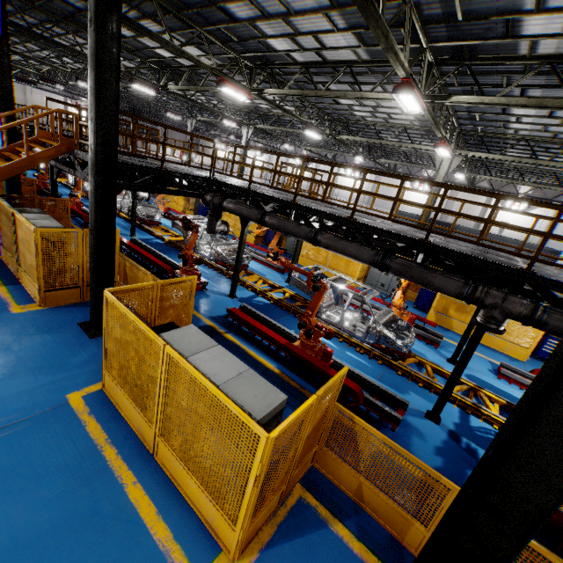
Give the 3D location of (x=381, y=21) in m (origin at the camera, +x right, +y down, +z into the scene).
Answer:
(2.03, -5.27, 5.71)

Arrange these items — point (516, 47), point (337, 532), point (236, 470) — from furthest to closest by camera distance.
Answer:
1. point (516, 47)
2. point (337, 532)
3. point (236, 470)

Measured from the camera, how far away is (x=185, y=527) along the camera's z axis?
3.98 meters

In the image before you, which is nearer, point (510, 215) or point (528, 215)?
point (528, 215)

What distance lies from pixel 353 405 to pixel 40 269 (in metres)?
8.82

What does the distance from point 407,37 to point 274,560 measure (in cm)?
1069

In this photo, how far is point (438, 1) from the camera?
20.5 ft

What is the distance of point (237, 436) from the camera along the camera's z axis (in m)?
3.52

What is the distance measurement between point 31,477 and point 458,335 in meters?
14.8

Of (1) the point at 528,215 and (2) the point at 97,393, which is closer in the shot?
(2) the point at 97,393

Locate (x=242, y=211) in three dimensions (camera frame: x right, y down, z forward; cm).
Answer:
(-131, -234, 943)

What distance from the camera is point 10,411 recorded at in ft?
16.2

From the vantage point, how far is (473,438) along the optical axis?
6949mm

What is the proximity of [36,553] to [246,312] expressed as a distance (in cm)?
707

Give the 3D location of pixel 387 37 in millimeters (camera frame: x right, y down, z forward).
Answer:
(2305, -5308, 6121)

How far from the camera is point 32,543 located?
137 inches

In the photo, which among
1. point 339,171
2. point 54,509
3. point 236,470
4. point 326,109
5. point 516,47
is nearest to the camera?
point 236,470

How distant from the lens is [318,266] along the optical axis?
11.7 meters

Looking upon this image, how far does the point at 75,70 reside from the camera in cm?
2306

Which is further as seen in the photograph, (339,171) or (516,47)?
(339,171)

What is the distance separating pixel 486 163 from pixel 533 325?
19.8 metres

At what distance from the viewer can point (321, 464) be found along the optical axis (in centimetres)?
520

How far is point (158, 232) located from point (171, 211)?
8851mm
